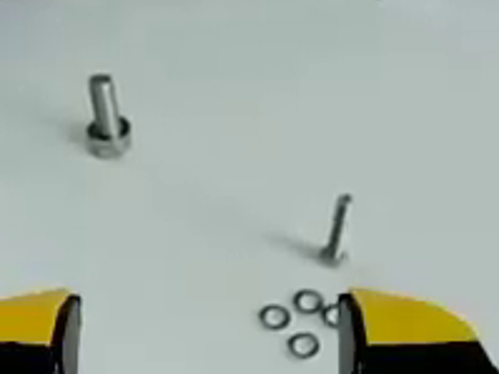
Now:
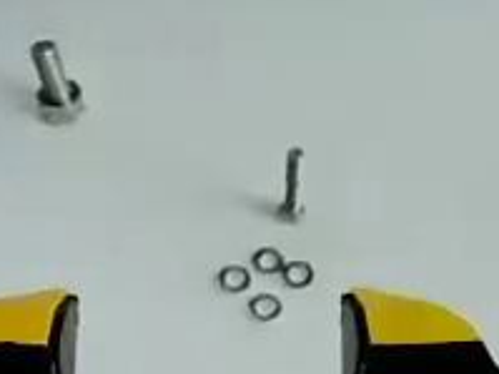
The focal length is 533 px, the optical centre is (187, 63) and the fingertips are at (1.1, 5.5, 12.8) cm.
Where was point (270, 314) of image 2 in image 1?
[308, 352]
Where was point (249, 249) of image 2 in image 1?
[290, 290]
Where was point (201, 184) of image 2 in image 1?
[242, 226]
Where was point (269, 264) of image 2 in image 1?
[309, 305]
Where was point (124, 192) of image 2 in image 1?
[167, 227]
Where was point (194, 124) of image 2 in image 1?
[239, 167]
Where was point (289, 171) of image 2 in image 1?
[337, 217]
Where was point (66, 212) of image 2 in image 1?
[108, 242]
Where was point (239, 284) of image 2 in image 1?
[278, 323]
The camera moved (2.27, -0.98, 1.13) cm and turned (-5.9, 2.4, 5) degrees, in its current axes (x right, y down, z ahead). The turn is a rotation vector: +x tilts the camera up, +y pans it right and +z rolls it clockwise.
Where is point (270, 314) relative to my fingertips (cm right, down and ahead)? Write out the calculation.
Same point in image 1: (308, 352)
Lens distortion: too large to triangulate
Depth ≈ 26.7 cm
Right of the camera ≈ 4.6 cm
Down from the camera ≈ 13.8 cm
From the fingertips = (right, down, depth) − fingertips = (4.6, 13.8, 26.7) − (1.1, 5.5, 12.8) = (3.5, 8.3, 13.9) cm
Is that point where the fingertips would close? no
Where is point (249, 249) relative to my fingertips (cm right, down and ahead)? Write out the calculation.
Same point in image 1: (290, 290)
Lens distortion: too large to triangulate
Depth ≈ 30.3 cm
Right of the camera ≈ 3.7 cm
Down from the camera ≈ 11.1 cm
From the fingertips = (right, down, depth) − fingertips = (3.7, 11.1, 30.3) − (1.1, 5.5, 12.8) = (2.6, 5.6, 17.5) cm
Is that point where the fingertips would close? no
